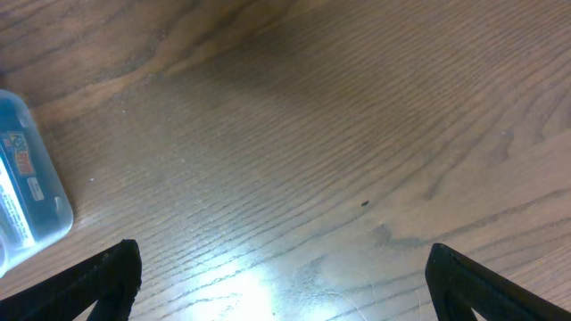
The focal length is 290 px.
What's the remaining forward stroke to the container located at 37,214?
Projected onto the approach axis, the distance from the fingertips to the container located at 37,214 comes to 8.1cm.

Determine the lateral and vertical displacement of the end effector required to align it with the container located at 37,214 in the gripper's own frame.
In gripper coordinates, pointing the fingers straight at the container located at 37,214 calls for a shift of 16.0cm to the left and 3.9cm down.

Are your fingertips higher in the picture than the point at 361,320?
Yes.

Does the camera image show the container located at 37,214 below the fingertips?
No.

